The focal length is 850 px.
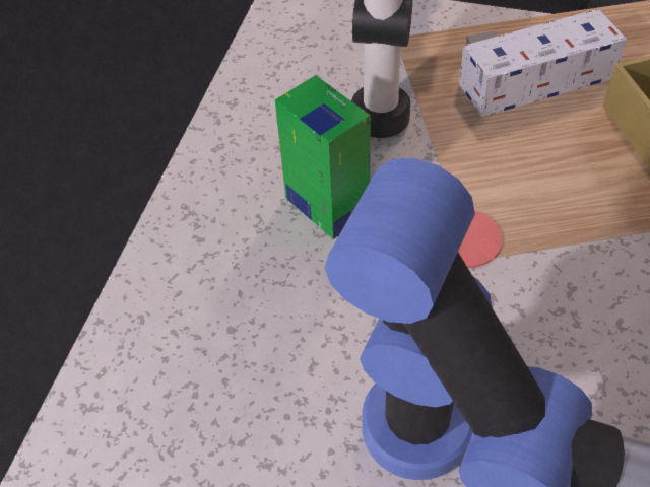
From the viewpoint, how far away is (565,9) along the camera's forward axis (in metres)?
2.41

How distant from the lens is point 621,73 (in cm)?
111.4

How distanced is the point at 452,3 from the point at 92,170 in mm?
1096

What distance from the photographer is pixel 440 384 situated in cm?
70.2

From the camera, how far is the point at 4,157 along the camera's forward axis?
2.13 metres

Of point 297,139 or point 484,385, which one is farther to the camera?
point 297,139

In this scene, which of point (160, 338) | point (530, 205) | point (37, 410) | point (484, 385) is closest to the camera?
point (484, 385)

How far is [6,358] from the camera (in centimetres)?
176.6

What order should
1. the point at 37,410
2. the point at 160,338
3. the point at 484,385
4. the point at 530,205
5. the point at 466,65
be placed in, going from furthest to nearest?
the point at 37,410
the point at 466,65
the point at 530,205
the point at 160,338
the point at 484,385

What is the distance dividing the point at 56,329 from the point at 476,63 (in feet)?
3.64

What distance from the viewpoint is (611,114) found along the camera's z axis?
1.16 m

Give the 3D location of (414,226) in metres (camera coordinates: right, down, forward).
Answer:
(0.065, -0.012, 0.614)

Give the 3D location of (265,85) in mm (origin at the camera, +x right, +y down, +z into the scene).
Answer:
(-86, -230, 1234)

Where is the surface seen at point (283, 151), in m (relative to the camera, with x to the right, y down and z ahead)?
(-0.050, -0.111, 1.023)

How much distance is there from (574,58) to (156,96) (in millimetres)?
1352

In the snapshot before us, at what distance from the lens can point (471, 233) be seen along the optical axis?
1.05 metres

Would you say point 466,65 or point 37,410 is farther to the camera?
point 37,410

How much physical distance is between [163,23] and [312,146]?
163.1cm

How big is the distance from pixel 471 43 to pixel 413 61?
91 mm

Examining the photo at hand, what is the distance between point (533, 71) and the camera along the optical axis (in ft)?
3.75

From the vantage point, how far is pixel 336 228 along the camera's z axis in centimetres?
104.3

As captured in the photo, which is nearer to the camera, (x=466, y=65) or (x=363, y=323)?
(x=363, y=323)

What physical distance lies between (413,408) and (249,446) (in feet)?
0.66
